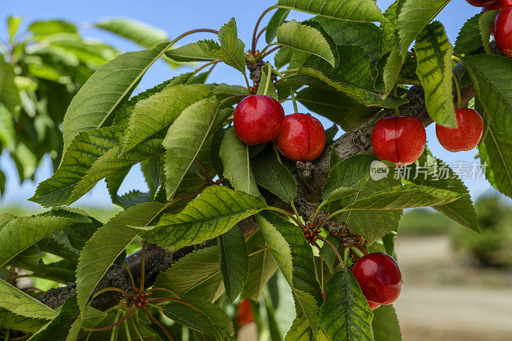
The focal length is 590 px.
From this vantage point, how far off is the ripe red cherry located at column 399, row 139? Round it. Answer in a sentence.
The ripe red cherry located at column 399, row 139 sits about 27cm away.
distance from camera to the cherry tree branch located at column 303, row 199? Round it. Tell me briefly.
Maybe 29cm.
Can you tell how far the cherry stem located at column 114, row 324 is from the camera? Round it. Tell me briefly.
Roughly 27cm.
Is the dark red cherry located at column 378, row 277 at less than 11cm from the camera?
No.
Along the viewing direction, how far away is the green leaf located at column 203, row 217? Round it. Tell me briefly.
Roughly 24cm.
